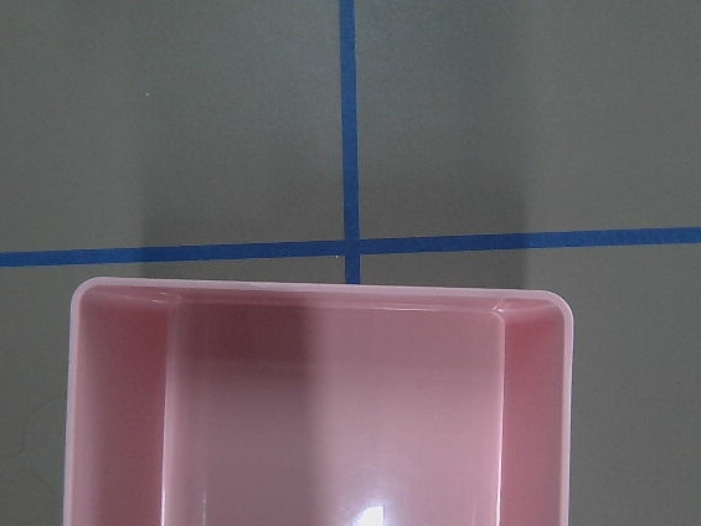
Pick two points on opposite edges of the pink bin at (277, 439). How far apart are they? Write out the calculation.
Real size ~ 24.7 cm
Edge pixels: (67, 436), (568, 449)
Size in the image = sqrt((568 - 67)**2 + (449 - 436)**2) = 501 px
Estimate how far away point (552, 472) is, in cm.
28.4
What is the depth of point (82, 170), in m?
0.40
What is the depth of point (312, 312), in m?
0.38
